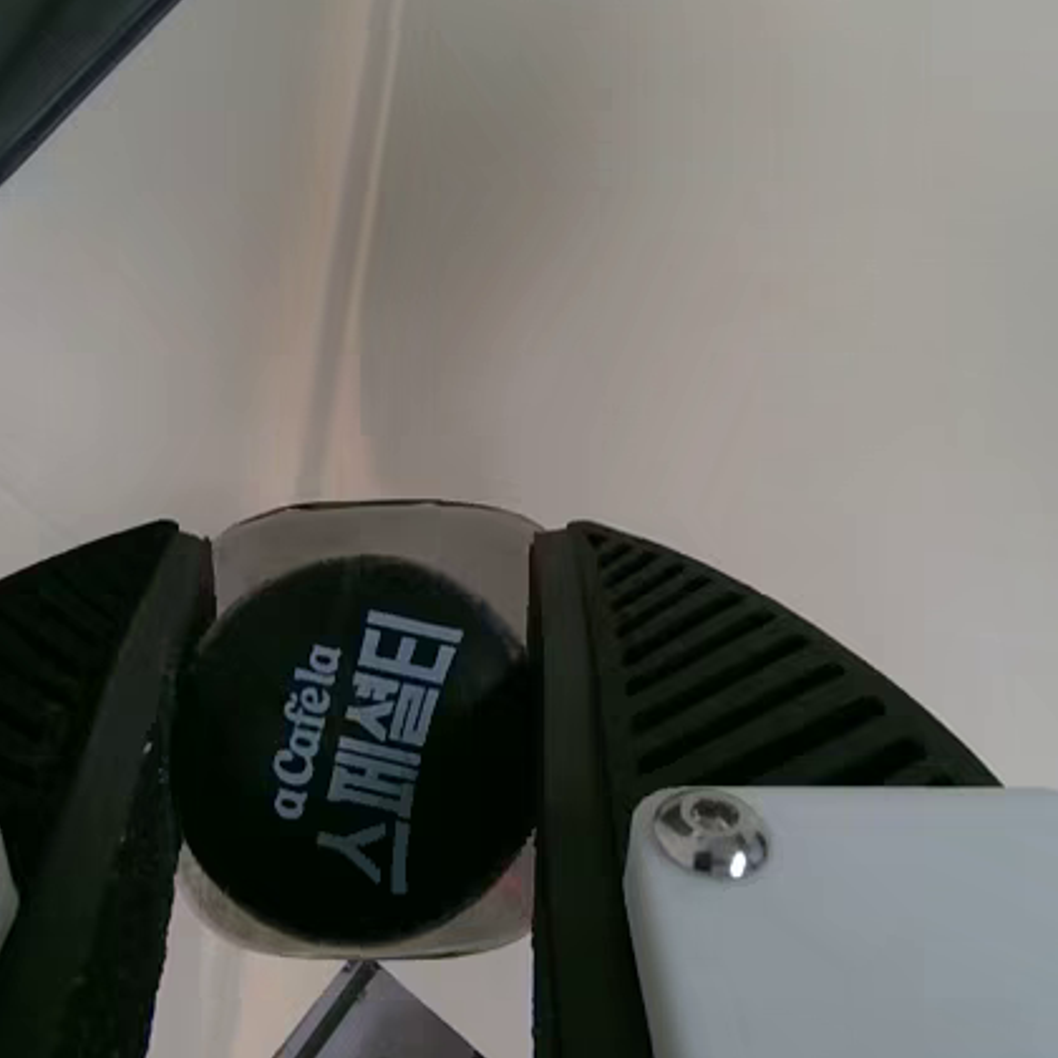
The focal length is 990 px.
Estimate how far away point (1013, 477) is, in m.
0.283
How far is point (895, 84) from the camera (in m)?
0.322
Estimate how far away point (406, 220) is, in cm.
31.4
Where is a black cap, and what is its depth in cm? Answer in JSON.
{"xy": [353, 726], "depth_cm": 10.1}
